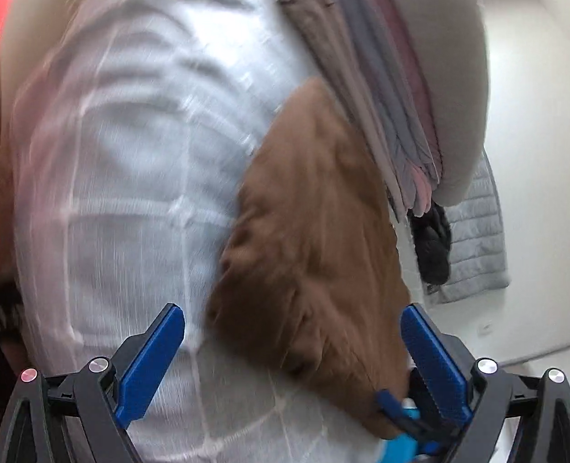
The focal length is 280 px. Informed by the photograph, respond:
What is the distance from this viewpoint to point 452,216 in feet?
6.140

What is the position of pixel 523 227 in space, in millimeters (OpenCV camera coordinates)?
(1874, -29, 1643)

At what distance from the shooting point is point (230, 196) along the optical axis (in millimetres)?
212

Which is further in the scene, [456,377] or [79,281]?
[79,281]

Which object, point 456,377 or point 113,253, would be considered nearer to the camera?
point 456,377

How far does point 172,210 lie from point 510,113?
8.644ft

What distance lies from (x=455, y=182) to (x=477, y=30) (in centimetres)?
57.4

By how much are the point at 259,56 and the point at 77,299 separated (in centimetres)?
33.7

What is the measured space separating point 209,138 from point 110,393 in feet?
0.591

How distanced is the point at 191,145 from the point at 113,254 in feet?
0.300

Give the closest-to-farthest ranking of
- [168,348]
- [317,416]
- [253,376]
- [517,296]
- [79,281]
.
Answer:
[168,348]
[79,281]
[253,376]
[317,416]
[517,296]

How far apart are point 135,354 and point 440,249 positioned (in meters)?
1.596

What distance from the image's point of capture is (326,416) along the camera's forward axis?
27.1 cm

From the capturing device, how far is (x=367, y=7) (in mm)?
483

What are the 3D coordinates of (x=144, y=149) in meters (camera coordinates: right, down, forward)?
(-0.086, -0.050, 0.152)

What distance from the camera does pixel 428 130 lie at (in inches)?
29.72

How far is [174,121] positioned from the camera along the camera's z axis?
17.1cm

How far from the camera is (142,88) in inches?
6.05

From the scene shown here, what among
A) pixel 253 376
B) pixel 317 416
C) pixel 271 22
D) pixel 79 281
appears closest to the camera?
pixel 79 281

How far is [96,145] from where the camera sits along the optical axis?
0.446 ft

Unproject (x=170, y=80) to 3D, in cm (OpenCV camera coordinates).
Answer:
(-8.2, -10.7, 17.0)

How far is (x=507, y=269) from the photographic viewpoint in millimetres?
1689

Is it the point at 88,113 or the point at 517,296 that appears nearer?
the point at 88,113
